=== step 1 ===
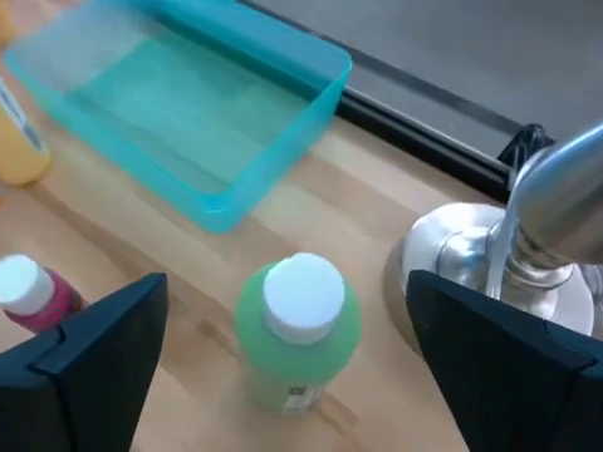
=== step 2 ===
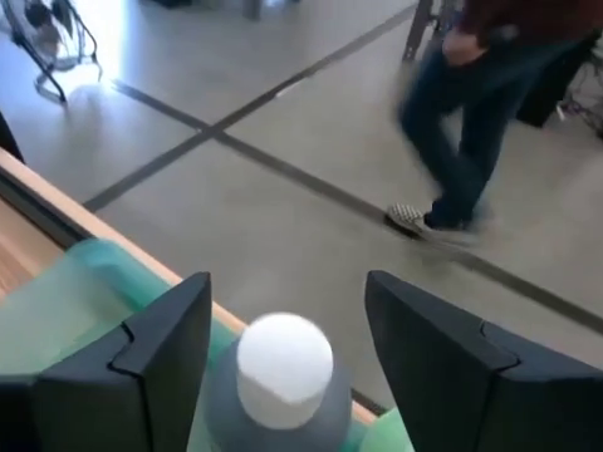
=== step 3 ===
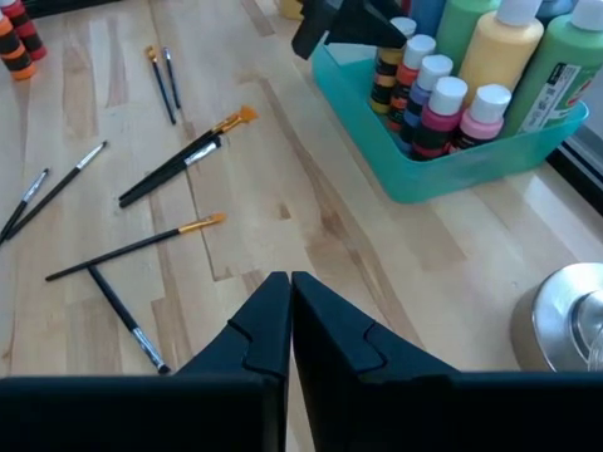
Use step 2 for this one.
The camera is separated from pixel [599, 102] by 242.3 centimeters.
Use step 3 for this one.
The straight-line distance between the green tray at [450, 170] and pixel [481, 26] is 11.8 centimeters.
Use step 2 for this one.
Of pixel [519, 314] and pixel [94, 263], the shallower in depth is pixel [94, 263].
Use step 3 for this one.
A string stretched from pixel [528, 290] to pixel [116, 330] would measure 34.4 centimeters.
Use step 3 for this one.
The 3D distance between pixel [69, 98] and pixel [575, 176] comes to 58.1 centimeters.
